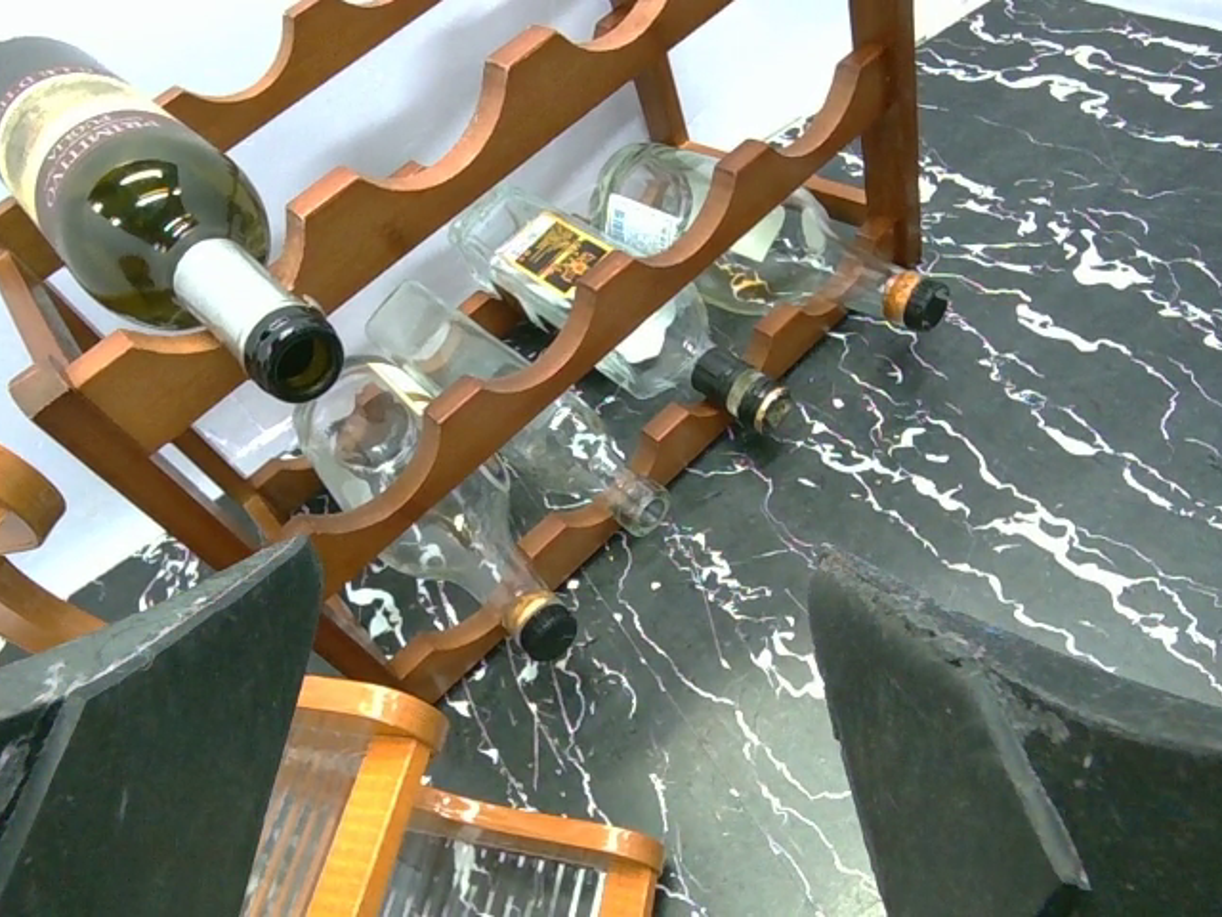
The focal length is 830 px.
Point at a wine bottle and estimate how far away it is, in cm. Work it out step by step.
Location: (144, 209)
Endpoints: (96, 299), (210, 143)
Span in pixels = √((210 − 96)² + (299 − 143)²) = 193 px
Physical span ≈ 7.2 cm
Depth = focal length × physical span ÷ span in pixels = 830 × 7.2 ÷ 193 = 31.0 cm
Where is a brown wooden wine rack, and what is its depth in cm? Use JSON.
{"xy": [94, 381], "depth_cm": 26.5}
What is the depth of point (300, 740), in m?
0.276
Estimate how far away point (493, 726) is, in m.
0.433
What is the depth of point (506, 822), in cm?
35.6
